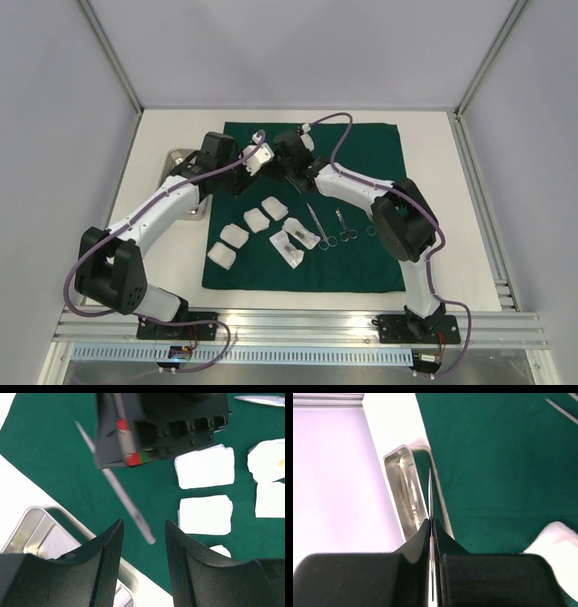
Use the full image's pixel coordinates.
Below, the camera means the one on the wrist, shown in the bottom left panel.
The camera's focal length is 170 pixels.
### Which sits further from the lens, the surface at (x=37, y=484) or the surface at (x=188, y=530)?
The surface at (x=37, y=484)

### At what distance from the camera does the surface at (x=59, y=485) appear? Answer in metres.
About 0.308 m

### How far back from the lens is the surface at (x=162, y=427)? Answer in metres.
About 0.076 m

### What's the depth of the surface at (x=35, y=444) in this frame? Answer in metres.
About 0.309 m

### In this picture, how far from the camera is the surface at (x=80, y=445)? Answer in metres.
About 0.289 m

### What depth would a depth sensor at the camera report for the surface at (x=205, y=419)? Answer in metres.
About 0.093 m

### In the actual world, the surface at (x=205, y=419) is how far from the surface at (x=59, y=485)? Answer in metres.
About 0.286 m

